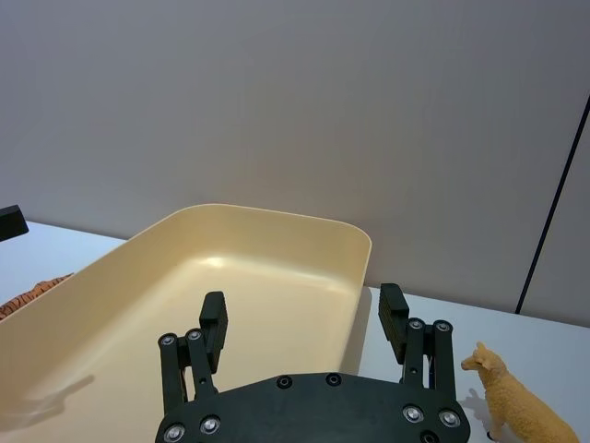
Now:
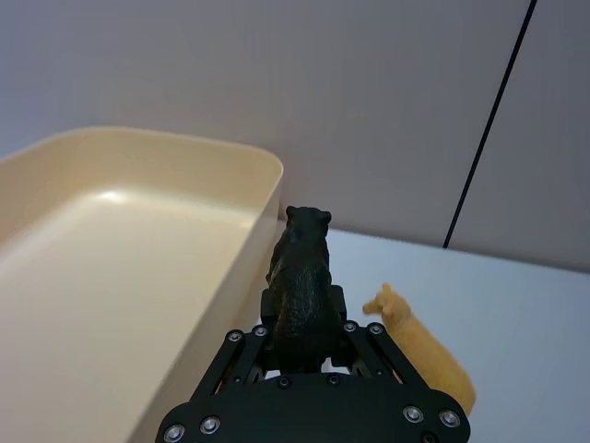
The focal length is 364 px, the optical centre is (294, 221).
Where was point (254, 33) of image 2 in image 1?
[350, 133]
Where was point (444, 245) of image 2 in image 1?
[516, 312]
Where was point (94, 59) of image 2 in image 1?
[212, 151]
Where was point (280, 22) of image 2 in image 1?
[373, 126]
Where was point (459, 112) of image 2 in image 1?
[527, 195]
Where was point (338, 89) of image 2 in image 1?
[420, 176]
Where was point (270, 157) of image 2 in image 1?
[357, 230]
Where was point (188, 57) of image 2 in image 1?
[292, 150]
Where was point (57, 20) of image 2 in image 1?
[188, 124]
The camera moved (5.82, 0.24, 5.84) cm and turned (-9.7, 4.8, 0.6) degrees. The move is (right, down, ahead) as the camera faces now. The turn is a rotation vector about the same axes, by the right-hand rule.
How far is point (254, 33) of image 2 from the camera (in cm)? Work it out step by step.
Match in image 1: (350, 133)
Lens distortion: small
Without the rotation = (350, 133) rotated by (9.7, -4.8, -0.6) degrees = (320, 65)
Parallax in x = 320 − 254 = 66 px
Pixels from centre = 320 − 294 = 26 px
Depth = (focal length × move right − pixels from centre × move ahead) ÷ parallax = (364 × 5.82 − 26 × 5.84) ÷ 66 = (2118.48 − 151.84) ÷ 66 = 1966.64 ÷ 66 = 29.8 cm
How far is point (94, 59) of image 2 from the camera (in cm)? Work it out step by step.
Match in image 1: (212, 151)
Lens distortion: small
Without the rotation = (212, 151) rotated by (9.7, -4.8, -0.6) degrees = (173, 83)
Parallax in x = 173 − 94 = 79 px
Pixels from centre = 173 − 294 = -121 px
Depth = (focal length × move right − pixels from centre × move ahead) ÷ parallax = (364 × 5.82 − (-121) × 5.84) ÷ 79 = (2118.48 − (-706.64)) ÷ 79 = 2825.12 ÷ 79 = 35.8 cm
